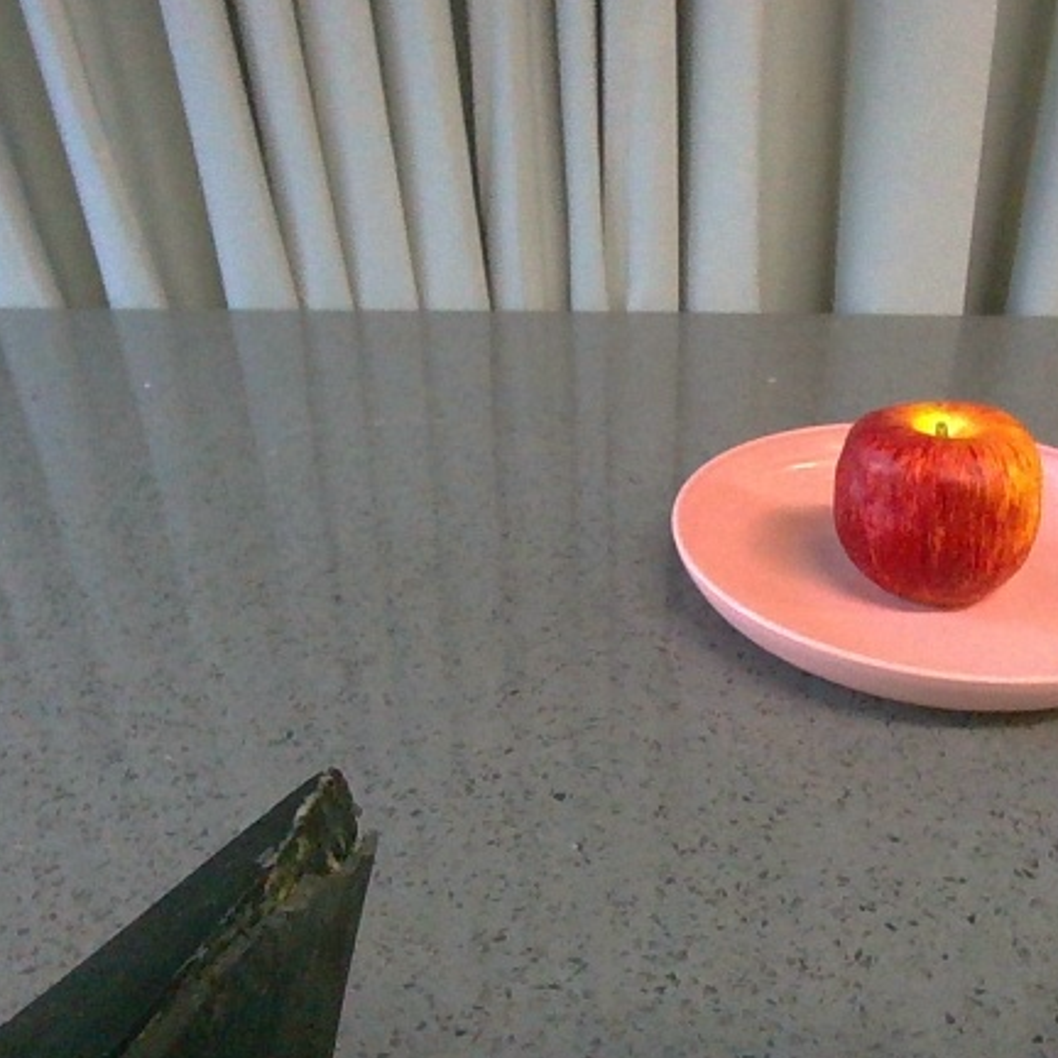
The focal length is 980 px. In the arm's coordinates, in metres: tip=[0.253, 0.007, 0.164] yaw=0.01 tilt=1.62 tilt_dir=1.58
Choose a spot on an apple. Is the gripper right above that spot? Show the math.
Apple: pixel (941, 500)
Spot straight below the gripper: below the image
Gap right in the image ≈ 0.084 m
Gap up in the image ≈ 0.207 m
Image right, in the arm's axes = (cos(yaw), sin(yaw)) = (cos(0.01), sin(0.01)) = (1.000, 0.010)
Image up, in the arm's axes = (-sin(yaw), cos(yaw)) = (-0.010, 1.000)
Move = gap right × image right + gap up × image up = 0.084 × (1.000, 0.010) + 0.207 × (-0.010, 1.000) = (0.082, 0.208) m
Goal = tip + move = (0.253, 0.007) + (0.082, 0.208) = (0.335, 0.215) m
Length of the move = √(0.082² + 0.208²) = 0.224 m
Lined up (within 0.02 m)? 0.224 ≥ 0.02, so no
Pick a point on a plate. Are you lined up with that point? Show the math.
Plate: pixel (782, 576)
Spot straight below the gripper: below the image
Gap right in the image ≈ 0.041 m
Gap up in the image ≈ 0.246 m
Image right, in the arm's axes = (cos(yaw), sin(yaw)) = (cos(0.01), sin(0.01)) = (1.000, 0.010)
Image up, in the arm's axes = (-sin(yaw), cos(yaw)) = (-0.010, 1.000)
Move = gap right × image right + gap up × image up = 0.041 × (1.000, 0.010) + 0.246 × (-0.010, 1.000) = (0.039, 0.246) m
Goal = tip + move = (0.253, 0.007) + (0.039, 0.246) = (0.292, 0.253) m
Length of the move = √(0.039² + 0.246²) = 0.249 m
Lined up (within 0.02 m)? 0.249 ≥ 0.02, so no
